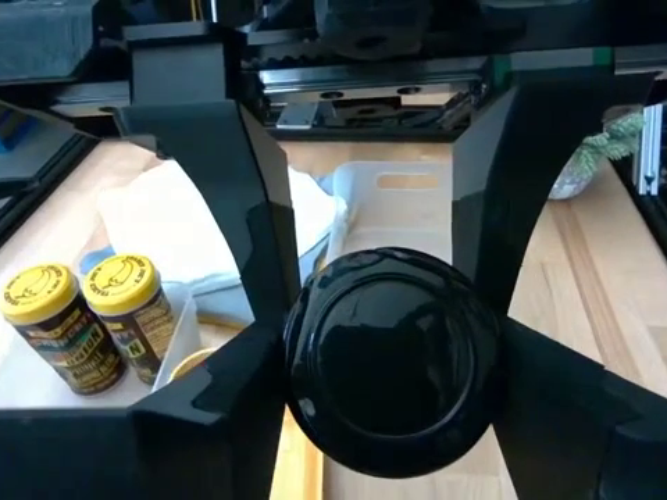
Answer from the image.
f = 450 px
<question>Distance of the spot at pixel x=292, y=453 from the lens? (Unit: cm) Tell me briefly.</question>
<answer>It's 32.0 cm away.</answer>
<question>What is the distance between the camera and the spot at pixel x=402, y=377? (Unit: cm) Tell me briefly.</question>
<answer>Maybe 8.5 cm.</answer>
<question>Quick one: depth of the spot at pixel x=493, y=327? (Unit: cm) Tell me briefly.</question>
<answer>Depth: 9.0 cm.</answer>
